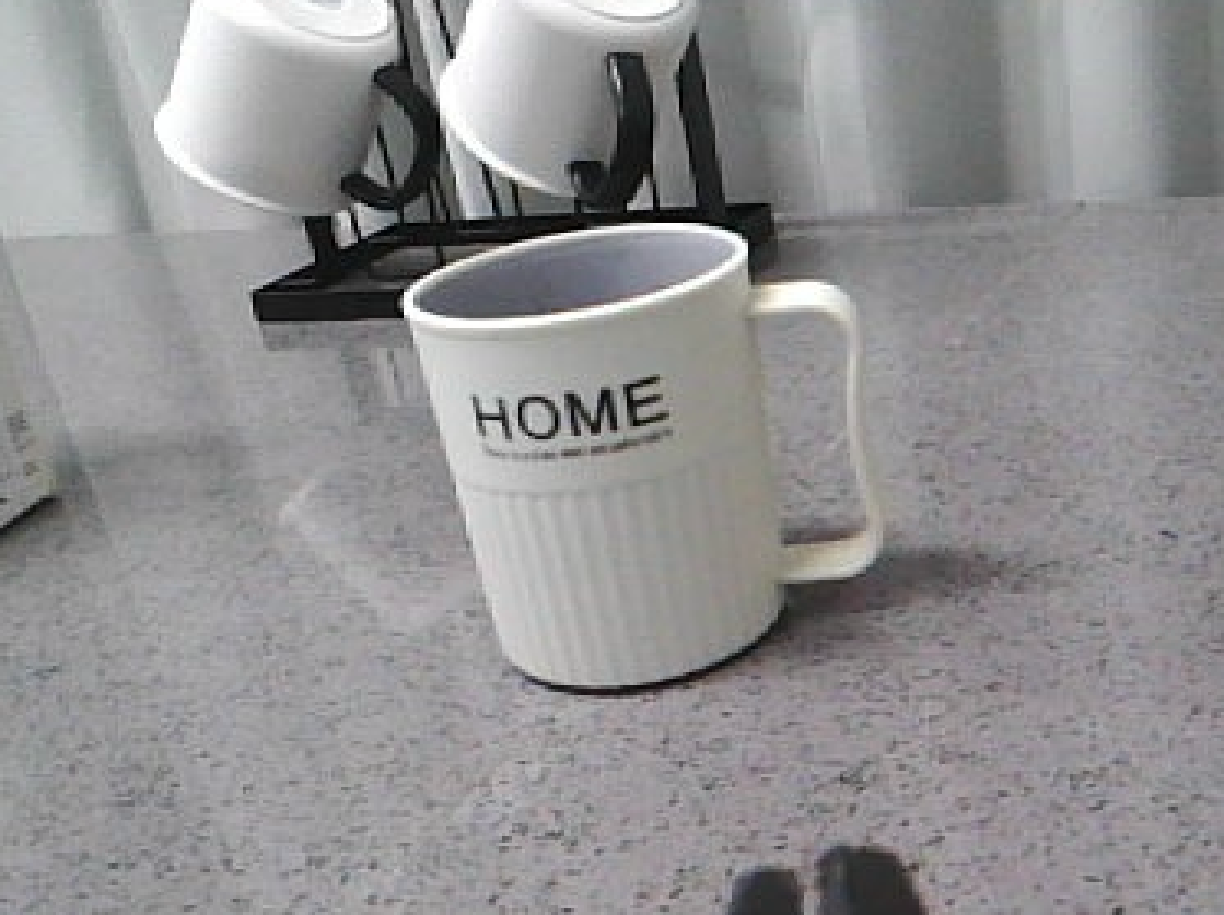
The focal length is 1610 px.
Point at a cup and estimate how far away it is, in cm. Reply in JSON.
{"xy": [592, 362], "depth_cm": 35.1}
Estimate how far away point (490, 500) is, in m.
0.38
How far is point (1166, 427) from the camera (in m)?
0.50
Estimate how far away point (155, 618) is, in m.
0.47
